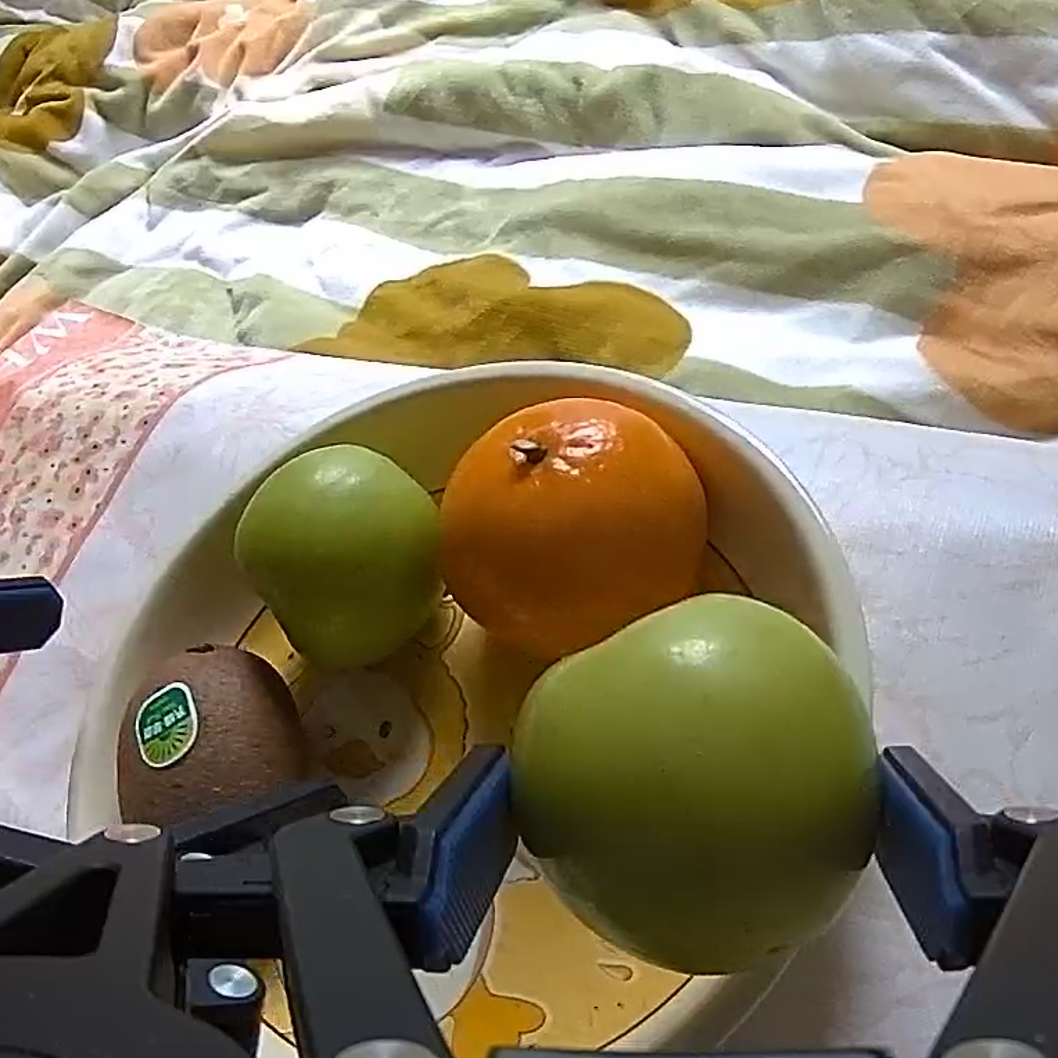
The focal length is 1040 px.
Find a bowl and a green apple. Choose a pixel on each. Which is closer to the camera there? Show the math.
Bowl: at (535, 981), depth: about 20.5 cm
Green apple: at (698, 761), depth: about 11.8 cm
Compare the depths: 11.8 < 20.5
Closer: green apple
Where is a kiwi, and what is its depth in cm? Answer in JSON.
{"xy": [212, 724], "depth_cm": 21.8}
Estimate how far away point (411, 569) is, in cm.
23.8
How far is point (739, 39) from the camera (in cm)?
70.9
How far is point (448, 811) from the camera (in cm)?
11.5
